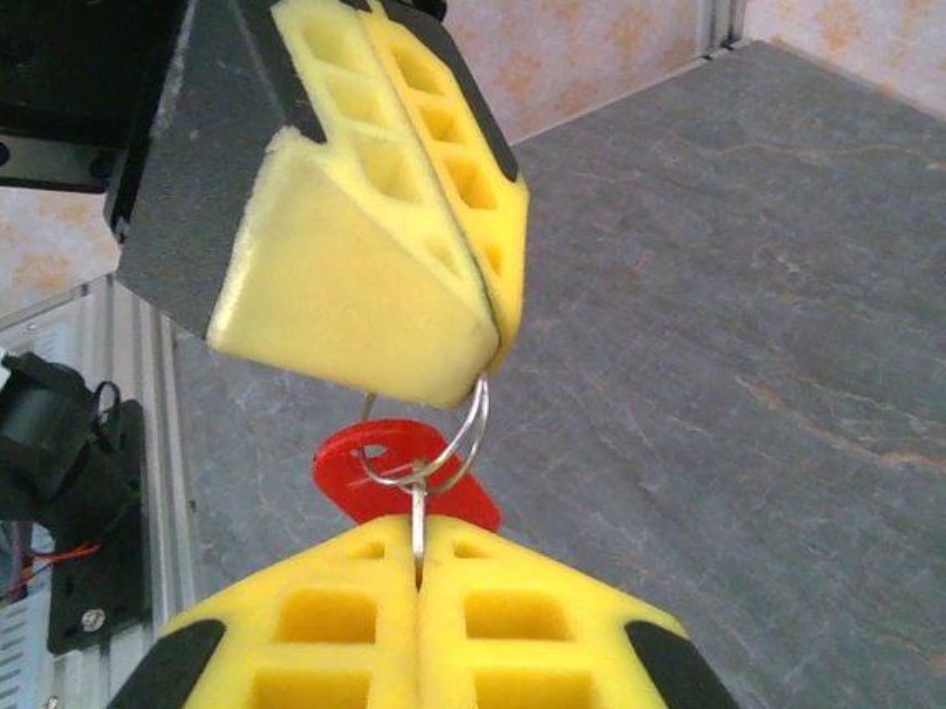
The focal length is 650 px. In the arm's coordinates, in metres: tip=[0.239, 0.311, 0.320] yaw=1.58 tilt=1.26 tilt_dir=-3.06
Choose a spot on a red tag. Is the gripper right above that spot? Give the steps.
Red tag: at (400, 443)
Going straight down, the gripper lands: below the image
Offset right in the image ≈ -0.004 m
Offset up in the image ≈ 0.017 m
Image right, in the arm's axes = (cos(yaw), sin(yaw)) = (cos(1.58), sin(1.58)) = (-0.009, 1.000)
Image up, in the arm's axes = (-sin(yaw), cos(yaw)) = (-1.000, -0.009)
Move = offset right * image right + offset up * image up = -0.004 * (-0.009, 1.000) + 0.017 * (-1.000, -0.009) = (-0.017, -0.004) m
New position = tip + move = (0.239, 0.311) + (-0.017, -0.004) = (0.222, 0.307) m
Length of the move = sqrt((-0.017)^2 + (-0.004)^2) = 0.017 m
Lined up (within 0.02 m)? 0.017 < 0.02, so yes
